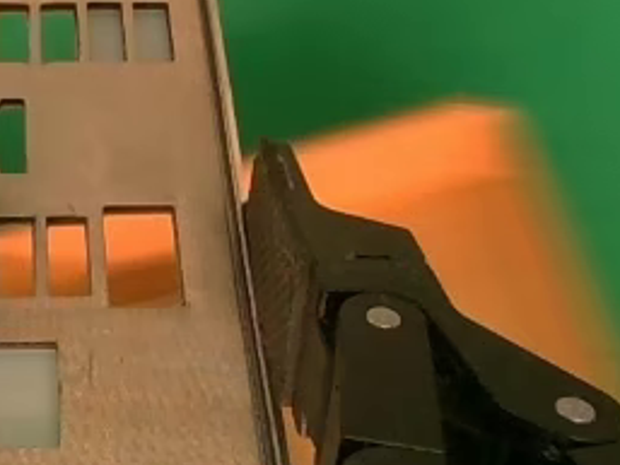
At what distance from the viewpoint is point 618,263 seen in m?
0.36

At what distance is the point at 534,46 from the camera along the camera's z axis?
0.39 meters

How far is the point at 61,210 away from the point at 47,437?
0.121 feet

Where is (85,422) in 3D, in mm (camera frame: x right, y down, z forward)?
(-32, 27, 147)

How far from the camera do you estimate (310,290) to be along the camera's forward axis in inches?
5.32

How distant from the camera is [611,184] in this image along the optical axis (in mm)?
369

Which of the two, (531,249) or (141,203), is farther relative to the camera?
(531,249)

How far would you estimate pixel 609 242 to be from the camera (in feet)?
1.18

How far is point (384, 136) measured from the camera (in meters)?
0.34

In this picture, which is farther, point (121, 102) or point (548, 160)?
point (548, 160)

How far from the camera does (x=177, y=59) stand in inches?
7.15

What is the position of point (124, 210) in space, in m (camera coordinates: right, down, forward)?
(-0.030, -0.003, 0.166)

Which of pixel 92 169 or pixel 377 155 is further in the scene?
pixel 377 155

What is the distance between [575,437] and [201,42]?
3.90 inches

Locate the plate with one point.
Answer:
[97, 254]

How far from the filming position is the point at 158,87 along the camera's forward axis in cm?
17.7
